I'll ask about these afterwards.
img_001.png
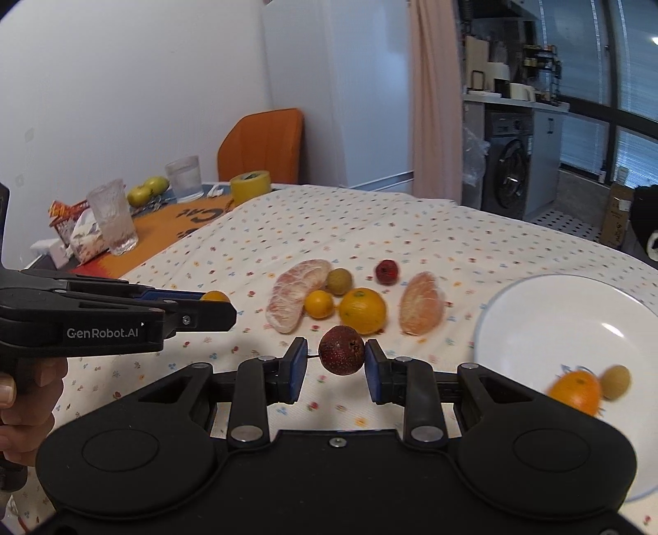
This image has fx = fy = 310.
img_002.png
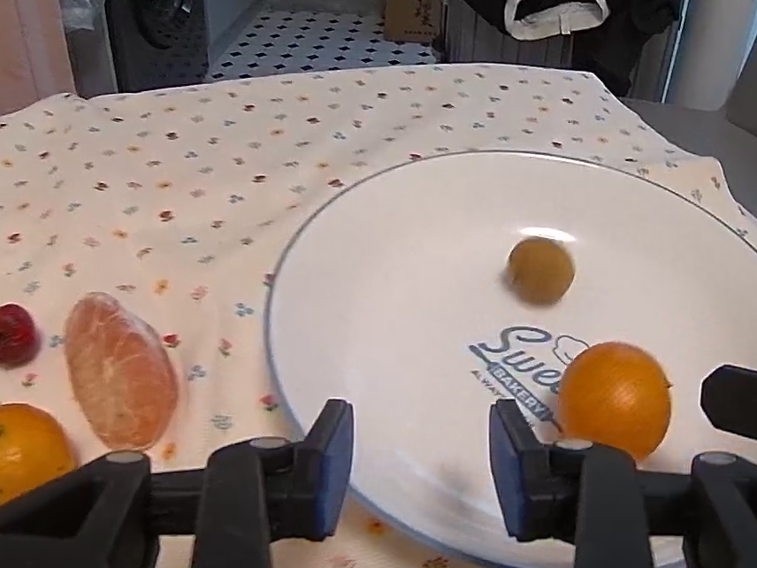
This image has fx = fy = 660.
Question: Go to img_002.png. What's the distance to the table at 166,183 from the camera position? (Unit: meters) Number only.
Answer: 0.338

